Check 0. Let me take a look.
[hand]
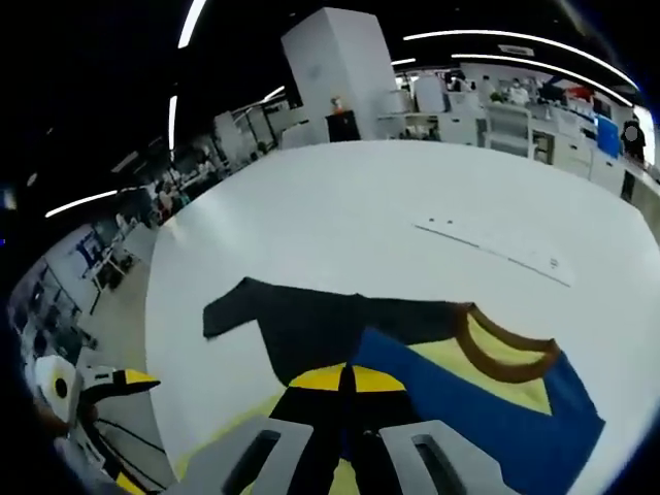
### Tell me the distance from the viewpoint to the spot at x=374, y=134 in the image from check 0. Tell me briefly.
It's roughly 2.38 metres from the lens.

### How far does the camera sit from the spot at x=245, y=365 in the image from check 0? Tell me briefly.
I'd say 0.25 metres.

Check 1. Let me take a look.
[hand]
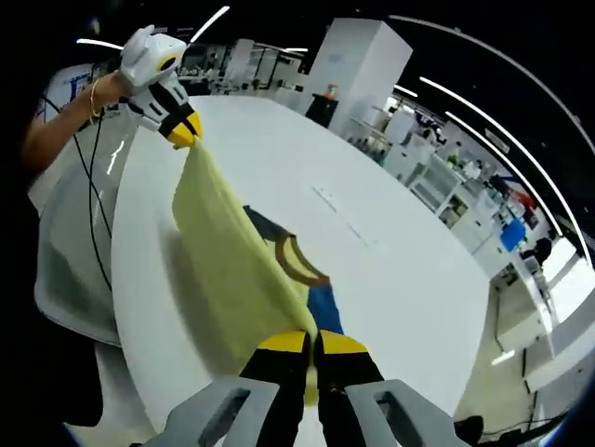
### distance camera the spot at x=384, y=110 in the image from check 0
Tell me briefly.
2.07 metres.

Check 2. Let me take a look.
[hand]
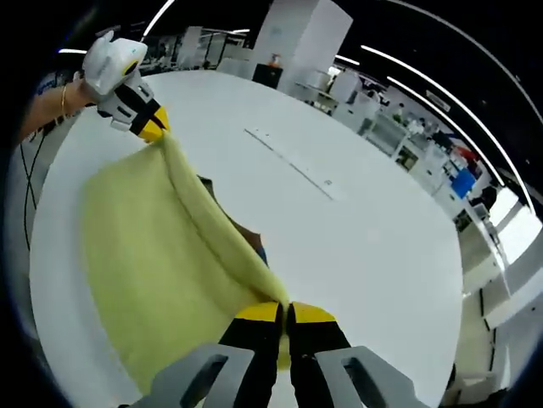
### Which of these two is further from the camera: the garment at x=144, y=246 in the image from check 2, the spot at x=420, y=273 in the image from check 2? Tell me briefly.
The spot at x=420, y=273 in the image from check 2 is farther.

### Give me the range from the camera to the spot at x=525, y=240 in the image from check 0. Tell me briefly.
Depth: 0.27 metres.

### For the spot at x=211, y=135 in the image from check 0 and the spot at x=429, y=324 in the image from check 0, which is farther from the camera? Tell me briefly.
That's the spot at x=211, y=135 in the image from check 0.

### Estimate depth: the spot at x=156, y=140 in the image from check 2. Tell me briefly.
Close to 0.20 metres.

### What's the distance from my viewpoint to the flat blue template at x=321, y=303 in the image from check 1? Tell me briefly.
0.34 metres.

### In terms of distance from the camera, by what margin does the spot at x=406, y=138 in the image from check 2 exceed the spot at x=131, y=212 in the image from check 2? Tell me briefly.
Roughly 1.30 metres.

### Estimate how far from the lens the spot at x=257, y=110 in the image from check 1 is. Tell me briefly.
Close to 1.12 metres.

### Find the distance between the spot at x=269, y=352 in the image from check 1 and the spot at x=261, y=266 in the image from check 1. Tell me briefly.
The distance is about 0.07 metres.

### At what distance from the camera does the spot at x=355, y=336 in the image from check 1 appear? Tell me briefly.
About 0.32 metres from the camera.

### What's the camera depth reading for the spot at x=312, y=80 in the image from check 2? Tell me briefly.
Around 1.94 metres.

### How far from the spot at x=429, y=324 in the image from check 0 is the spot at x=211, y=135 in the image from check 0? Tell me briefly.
Just about 5.91 metres.

